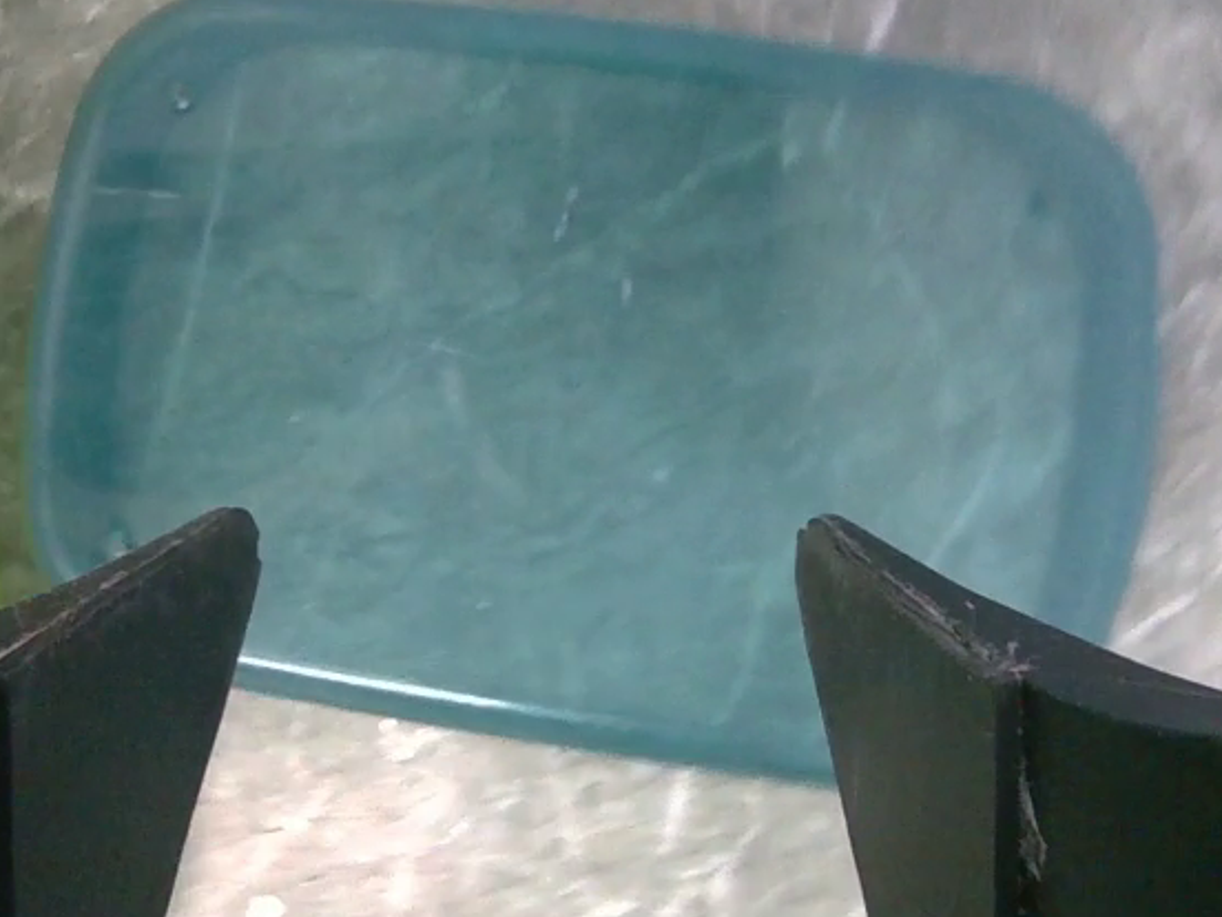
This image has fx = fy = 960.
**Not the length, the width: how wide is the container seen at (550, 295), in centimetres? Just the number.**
25.8

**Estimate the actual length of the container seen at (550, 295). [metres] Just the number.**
0.407

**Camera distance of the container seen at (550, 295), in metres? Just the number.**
0.347

